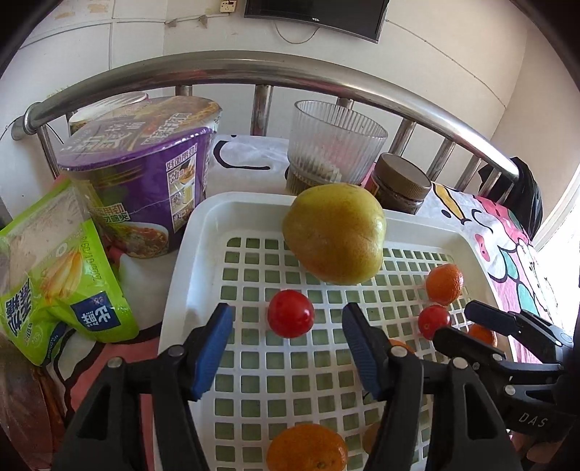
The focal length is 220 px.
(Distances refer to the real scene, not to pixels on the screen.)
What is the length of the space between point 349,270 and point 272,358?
0.073 meters

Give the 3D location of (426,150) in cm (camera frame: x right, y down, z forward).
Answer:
(110.5, -78.5, 138.7)

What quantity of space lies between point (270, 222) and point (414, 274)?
0.146 metres

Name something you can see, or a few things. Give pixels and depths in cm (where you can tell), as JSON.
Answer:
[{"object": "cherry tomato", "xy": [291, 313], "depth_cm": 12.6}, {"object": "cartoon-print cloth", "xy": [508, 232]}, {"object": "steel rail", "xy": [254, 69], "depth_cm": 25.3}]

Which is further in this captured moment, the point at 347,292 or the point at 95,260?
the point at 347,292

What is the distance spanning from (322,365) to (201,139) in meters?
0.163

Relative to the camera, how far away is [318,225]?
0.132 meters

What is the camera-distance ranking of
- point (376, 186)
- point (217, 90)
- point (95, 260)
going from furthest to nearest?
point (217, 90), point (376, 186), point (95, 260)

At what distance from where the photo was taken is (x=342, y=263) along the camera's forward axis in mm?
132

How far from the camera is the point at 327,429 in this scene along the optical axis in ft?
0.271

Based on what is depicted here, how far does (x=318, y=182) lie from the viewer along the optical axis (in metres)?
0.192

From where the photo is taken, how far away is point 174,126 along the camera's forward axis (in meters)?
0.109

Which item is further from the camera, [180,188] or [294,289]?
[294,289]

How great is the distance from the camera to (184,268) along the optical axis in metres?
0.130

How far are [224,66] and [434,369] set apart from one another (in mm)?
401

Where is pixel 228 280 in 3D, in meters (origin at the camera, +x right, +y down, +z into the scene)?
(-0.042, 0.022, 0.157)

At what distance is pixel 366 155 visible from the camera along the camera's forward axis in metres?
0.166

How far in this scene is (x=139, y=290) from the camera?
133 mm
